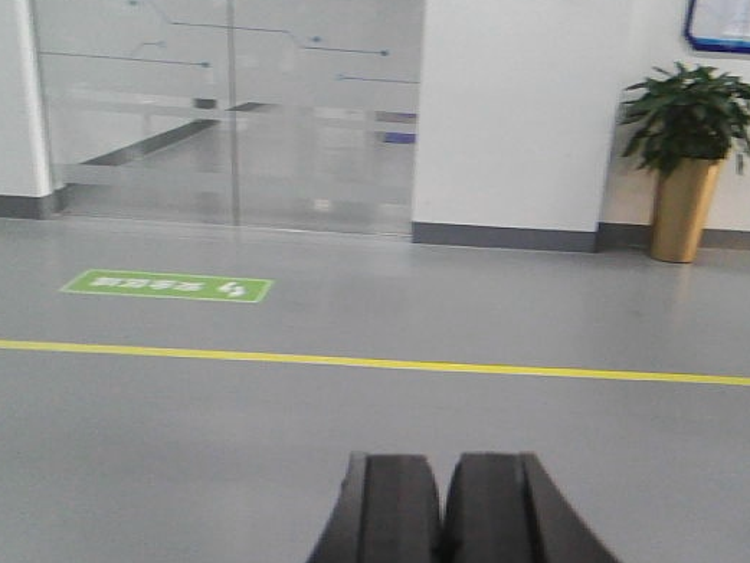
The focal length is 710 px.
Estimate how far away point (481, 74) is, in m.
3.33
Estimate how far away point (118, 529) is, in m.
1.46
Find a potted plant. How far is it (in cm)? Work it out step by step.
Location: (697, 113)
Edges: (652, 254), (705, 67)
Size in pixels = sqrt((705 - 652)^2 + (254 - 67)^2) = 194 px
True size ≈ 92.0 cm
Depth = focal length * true size / size in pixels = 710 * 92.0 / 194 = 336.7 cm
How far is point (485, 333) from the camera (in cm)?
255.0
